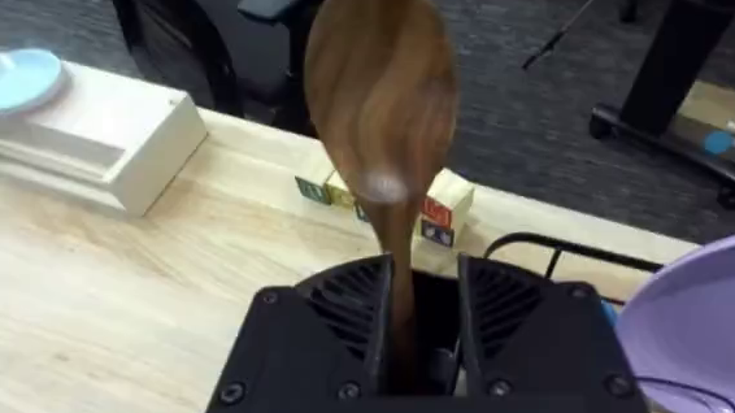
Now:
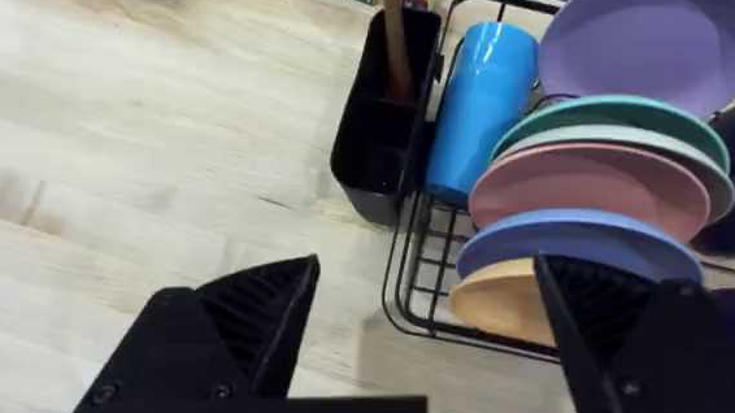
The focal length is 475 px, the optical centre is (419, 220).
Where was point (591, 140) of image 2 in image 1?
out of view
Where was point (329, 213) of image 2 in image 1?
out of view
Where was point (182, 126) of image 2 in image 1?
[111, 392]
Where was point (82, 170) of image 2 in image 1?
out of view
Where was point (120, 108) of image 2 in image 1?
[38, 362]
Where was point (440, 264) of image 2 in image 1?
out of view
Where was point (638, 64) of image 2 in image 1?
out of view
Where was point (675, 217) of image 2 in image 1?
out of view
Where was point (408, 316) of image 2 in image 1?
out of view
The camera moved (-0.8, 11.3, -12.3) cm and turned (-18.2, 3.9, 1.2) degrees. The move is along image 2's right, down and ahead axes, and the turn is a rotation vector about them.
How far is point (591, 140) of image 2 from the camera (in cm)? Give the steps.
Same point in image 1: out of view, so can't triangulate
Depth by eye ≈ 30.0 cm
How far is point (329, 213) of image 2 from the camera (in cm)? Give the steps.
Same point in image 1: out of view, so can't triangulate
Depth by eye ≈ 45.6 cm
